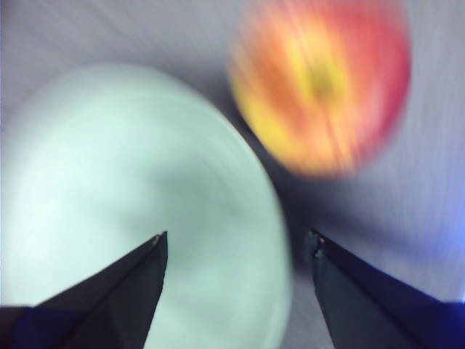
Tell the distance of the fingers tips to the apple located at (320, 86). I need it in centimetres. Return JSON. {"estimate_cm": 6.8}
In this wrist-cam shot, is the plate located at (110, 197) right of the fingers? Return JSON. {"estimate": false}
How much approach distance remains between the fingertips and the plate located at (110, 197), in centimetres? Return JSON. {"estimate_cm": 8.9}
